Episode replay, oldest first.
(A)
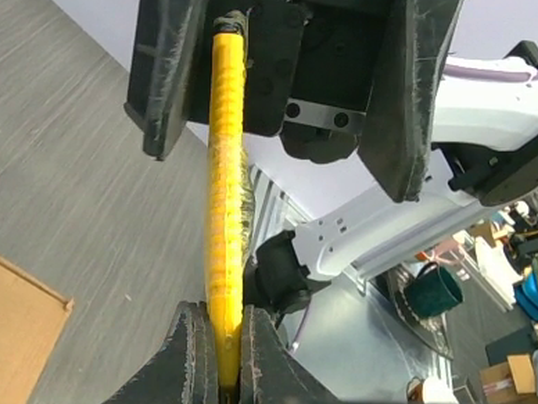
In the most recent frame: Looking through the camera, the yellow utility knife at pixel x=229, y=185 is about 5.6 inches away.
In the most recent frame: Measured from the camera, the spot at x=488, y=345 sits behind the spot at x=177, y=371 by 136.1 inches.
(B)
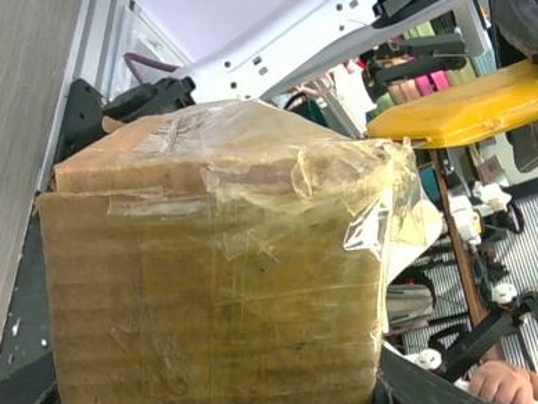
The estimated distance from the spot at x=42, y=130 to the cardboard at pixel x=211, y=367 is 19.4 inches.
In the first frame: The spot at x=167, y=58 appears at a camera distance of 5.6 inches.
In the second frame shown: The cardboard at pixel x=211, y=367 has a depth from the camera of 3.2 inches.
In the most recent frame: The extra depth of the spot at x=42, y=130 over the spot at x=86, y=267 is 17.4 inches.
